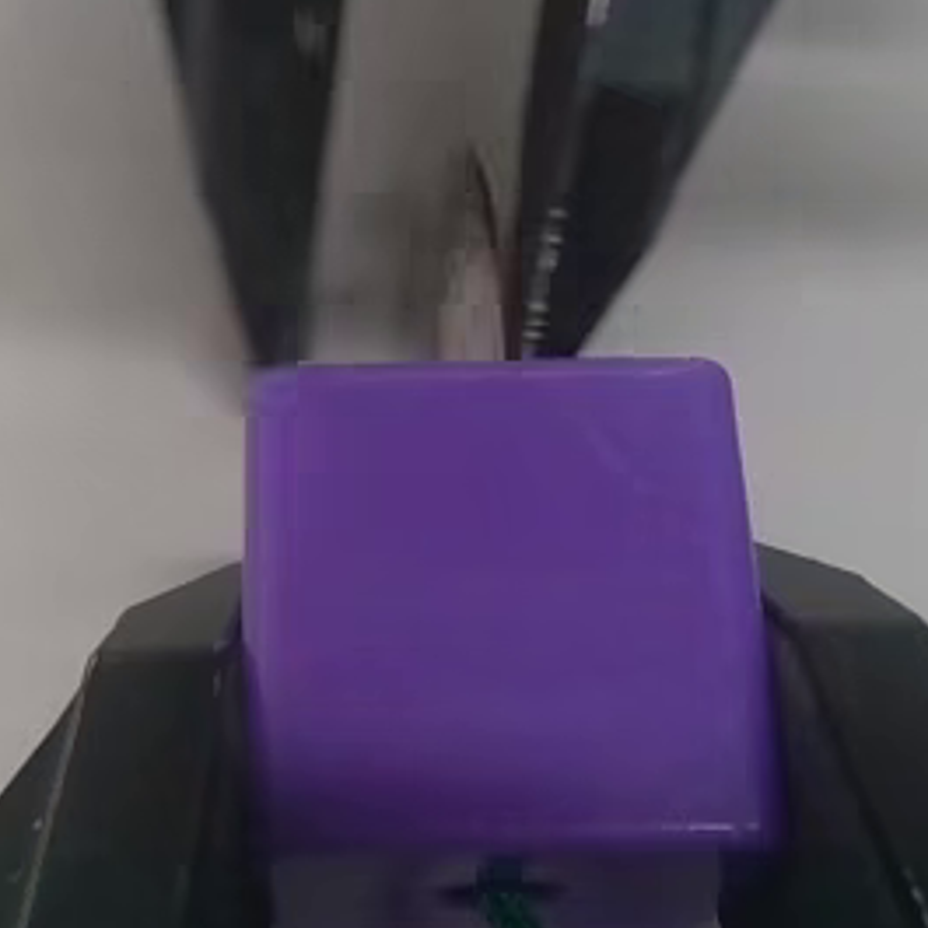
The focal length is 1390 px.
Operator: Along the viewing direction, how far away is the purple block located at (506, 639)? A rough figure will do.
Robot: It's 3 inches away.
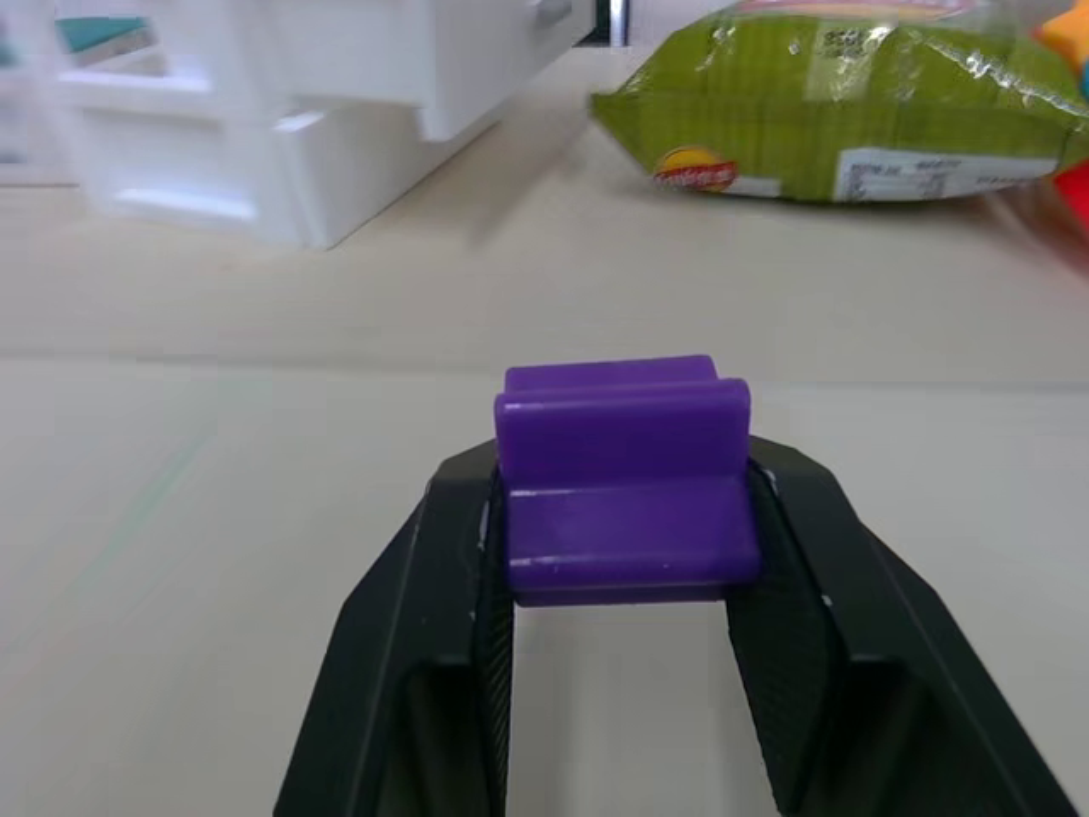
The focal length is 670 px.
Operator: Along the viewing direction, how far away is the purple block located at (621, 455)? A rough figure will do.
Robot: It's 3 inches away.
